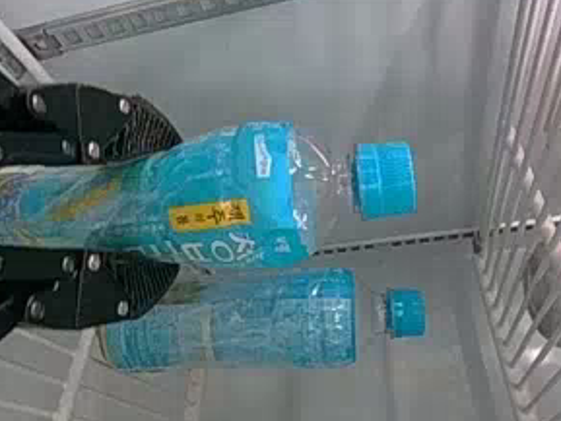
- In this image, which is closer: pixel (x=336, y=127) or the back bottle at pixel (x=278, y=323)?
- the back bottle at pixel (x=278, y=323)
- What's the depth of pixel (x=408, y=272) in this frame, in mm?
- 431 mm
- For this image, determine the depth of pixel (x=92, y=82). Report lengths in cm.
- 27.7 cm
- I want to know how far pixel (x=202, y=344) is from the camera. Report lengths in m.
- 0.264 m
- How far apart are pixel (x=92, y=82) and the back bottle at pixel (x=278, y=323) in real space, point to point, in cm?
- 19.4 cm
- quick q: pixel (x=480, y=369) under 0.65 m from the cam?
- yes
